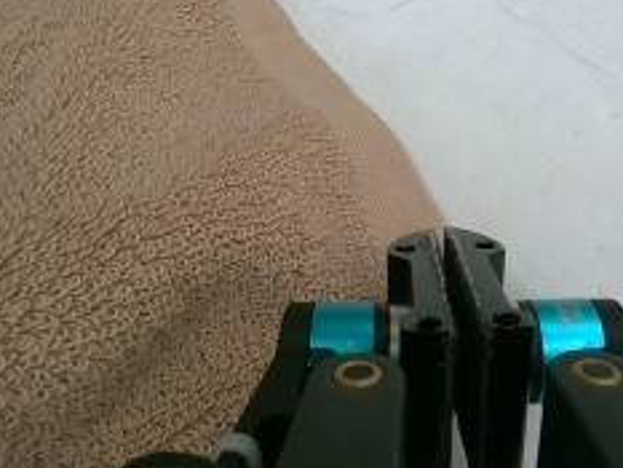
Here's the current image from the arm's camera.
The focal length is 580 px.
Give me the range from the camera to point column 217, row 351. 4.1 inches.
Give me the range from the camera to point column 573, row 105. 5.3 inches.
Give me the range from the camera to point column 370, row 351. 3.1 inches.
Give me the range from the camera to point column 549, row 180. 5.0 inches.
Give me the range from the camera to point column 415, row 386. 3.0 inches.
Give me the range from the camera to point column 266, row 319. 4.2 inches.
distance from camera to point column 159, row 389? 4.0 inches.
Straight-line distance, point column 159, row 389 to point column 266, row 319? 0.9 inches.
